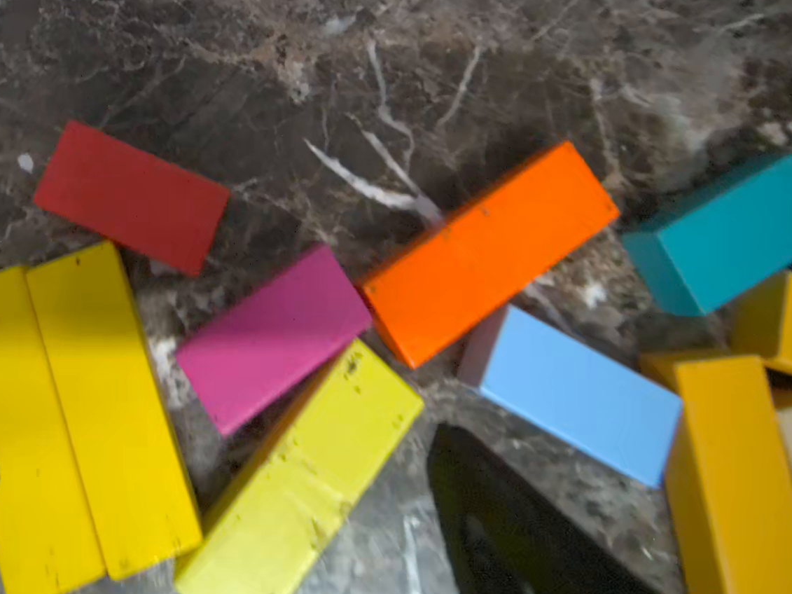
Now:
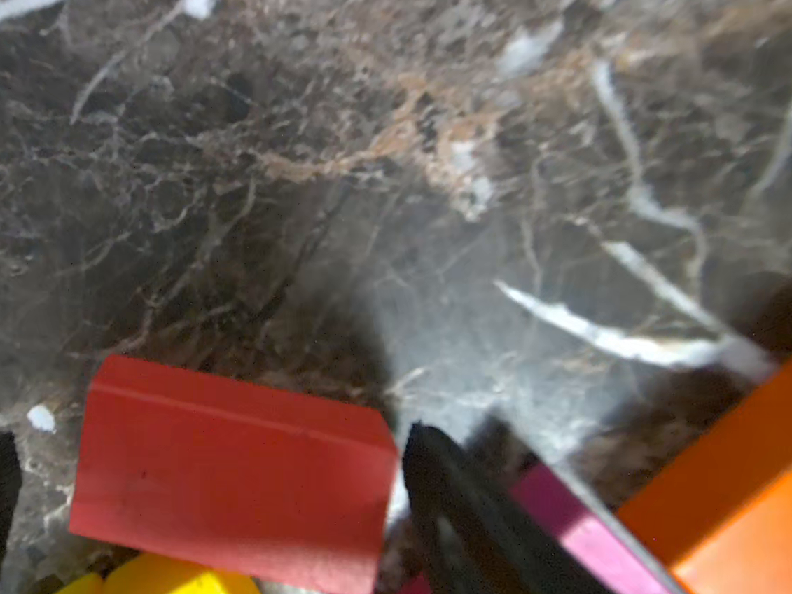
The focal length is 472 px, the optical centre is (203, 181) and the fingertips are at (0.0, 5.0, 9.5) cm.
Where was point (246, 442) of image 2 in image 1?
[149, 170]
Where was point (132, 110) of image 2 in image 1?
[127, 4]
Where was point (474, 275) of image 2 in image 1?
[293, 133]
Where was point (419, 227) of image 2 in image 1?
[268, 101]
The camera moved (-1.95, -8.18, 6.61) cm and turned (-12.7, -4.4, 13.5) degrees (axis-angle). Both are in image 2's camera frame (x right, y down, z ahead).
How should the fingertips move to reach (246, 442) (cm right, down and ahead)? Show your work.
In image 1: (149, 170)
Lens distortion: small
Corrected for the turn = (149, 170) rotated by (12.7, 4.4, -13.5) degrees = (171, 73)
Disparity in y = 73 - 442 = -369 px
Pixels from centre = 73 - 181 = -108 px
Depth = (focal length × move down - pixels from centre × move ahead) / disparity = (472 × (-8.18) - (-108) × 6.61) / (-369) = (-3860.96 - (-713.88)) / (-369) = -3147.08 / (-369) = 8.5 cm
Right of the camera ≈ 0.8 cm
Down from the camera ≈ 4.4 cm
From the fingertips = (right, down, depth) - fingertips = (0.8, 4.4, 8.5) - (0.0, 5.0, 9.5) = (0.8, -0.6, -1.0) cm
Between the fingers? yes
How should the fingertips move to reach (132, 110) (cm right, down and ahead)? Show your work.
In image 1: (127, 4)
Lens distortion: small, but non-square pixels can throw off triangulation
Depth by eye ≈ 10.2 cm
Right of the camera = (x - centre x) × depth / focal length = (132 - 203) × 10.2 / 472 = -1.5 cm
Down from the camera = (y - centre y) × depth / focal length = (110 - 181) × 10.2 / 472 = -1.5 cm
From the fingertips = (right, down, depth) - fingertips = (-1.5, -1.5, 10.2) - (0.0, 5.0, 9.5) = (-1.5, -6.5, 0.7) cm
Between the fingers? no
